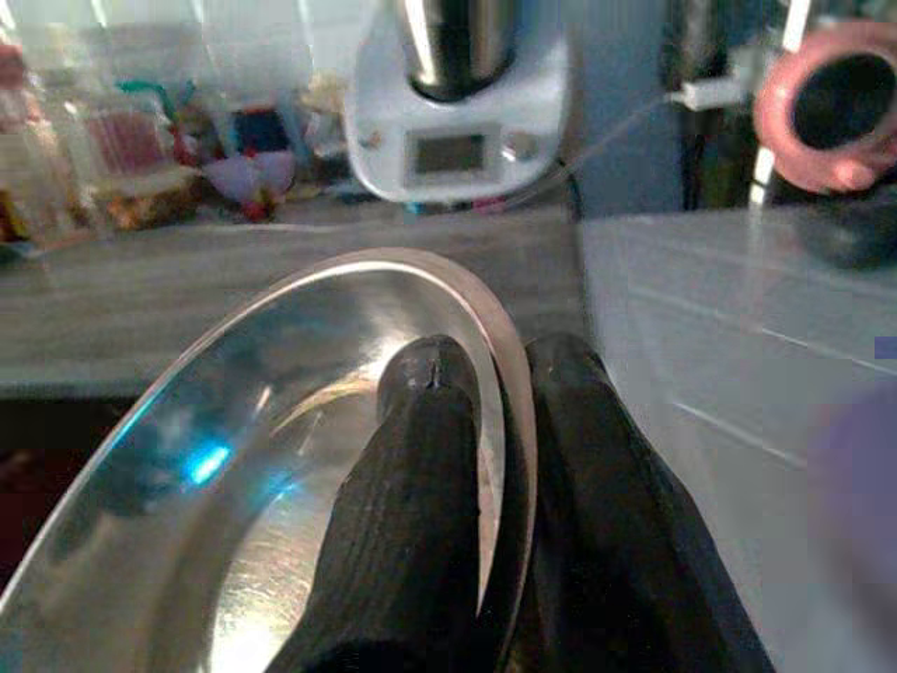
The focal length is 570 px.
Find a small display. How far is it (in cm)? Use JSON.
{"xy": [456, 153], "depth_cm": 68.7}
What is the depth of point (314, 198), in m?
0.849
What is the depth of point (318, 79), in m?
0.904
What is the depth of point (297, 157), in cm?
90.7
